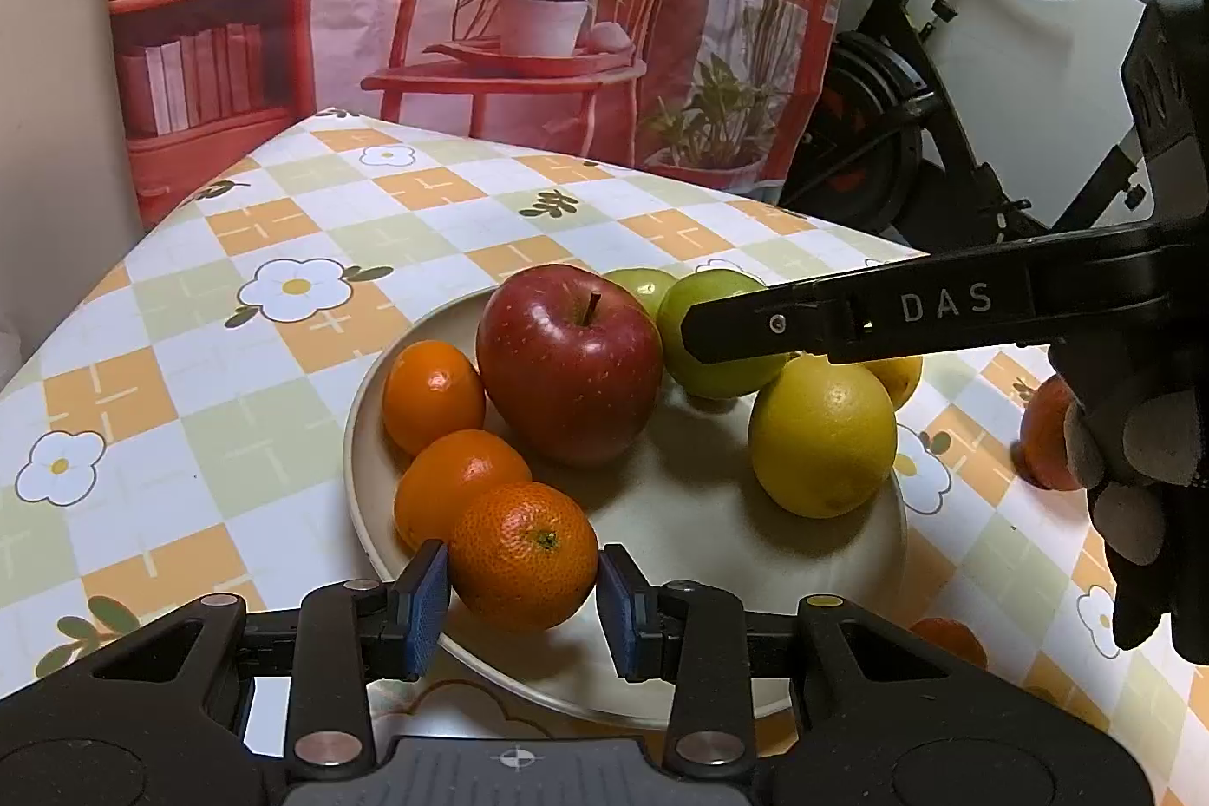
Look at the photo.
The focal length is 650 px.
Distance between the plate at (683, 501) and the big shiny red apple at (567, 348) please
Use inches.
about 2.9 inches
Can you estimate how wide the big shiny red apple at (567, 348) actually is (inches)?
about 2.4 inches
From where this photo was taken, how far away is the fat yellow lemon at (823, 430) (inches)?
about 7.7 inches
